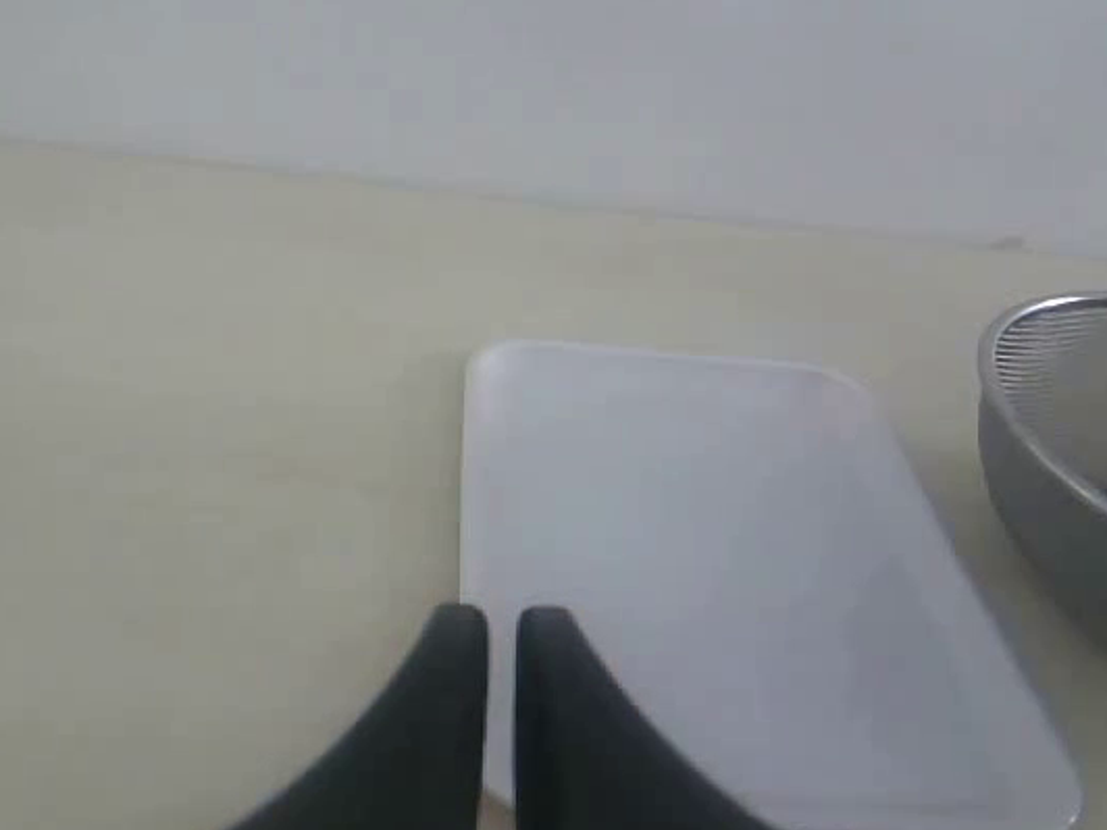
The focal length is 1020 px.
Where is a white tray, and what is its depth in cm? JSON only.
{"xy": [727, 519], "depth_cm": 41.9}
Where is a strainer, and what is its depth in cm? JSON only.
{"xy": [1078, 369], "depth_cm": 45.8}
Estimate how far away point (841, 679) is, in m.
0.354
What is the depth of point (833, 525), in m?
0.424
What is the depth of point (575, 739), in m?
0.084
